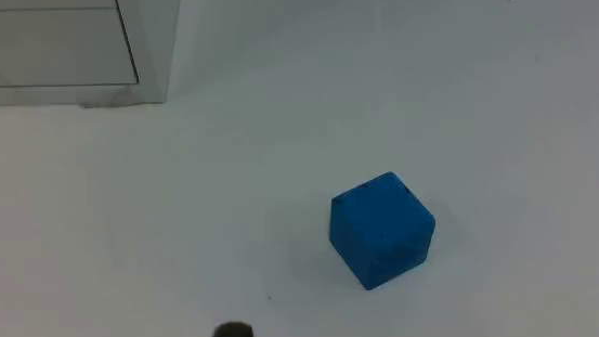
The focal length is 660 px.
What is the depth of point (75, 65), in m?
0.53
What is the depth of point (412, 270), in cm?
44.9
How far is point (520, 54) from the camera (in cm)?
58.9
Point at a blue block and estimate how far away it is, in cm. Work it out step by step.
Position in the image: (381, 230)
Edges: (358, 185), (404, 271)
Apparent size = sqrt((404 - 358)**2 + (271 - 185)**2) = 98 px
True size ~ 6.5 cm
Distance = focal length * true size / apparent size = 660 * 6.5 / 98 = 43.8 cm
